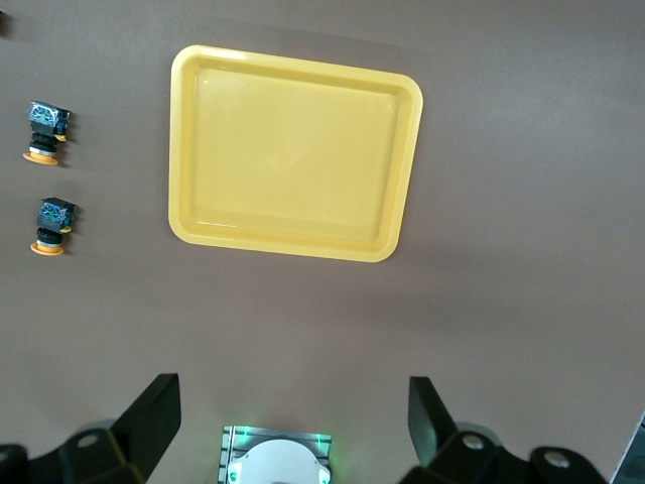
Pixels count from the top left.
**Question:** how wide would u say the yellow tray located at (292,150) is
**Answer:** about 33.0 centimetres

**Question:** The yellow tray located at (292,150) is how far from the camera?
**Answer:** about 56.0 centimetres

